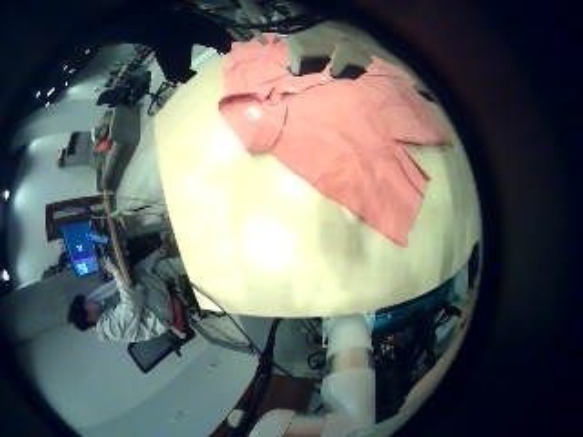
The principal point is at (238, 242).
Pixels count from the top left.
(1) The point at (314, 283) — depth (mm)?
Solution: 235 millimetres.
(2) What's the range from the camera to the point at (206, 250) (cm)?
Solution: 35.5 centimetres.
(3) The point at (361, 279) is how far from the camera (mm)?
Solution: 186 millimetres.
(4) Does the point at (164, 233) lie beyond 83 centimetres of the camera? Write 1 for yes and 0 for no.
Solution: 1
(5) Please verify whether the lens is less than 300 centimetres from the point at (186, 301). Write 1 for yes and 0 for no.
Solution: 1
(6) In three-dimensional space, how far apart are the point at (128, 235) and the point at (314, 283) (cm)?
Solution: 119.6 centimetres.
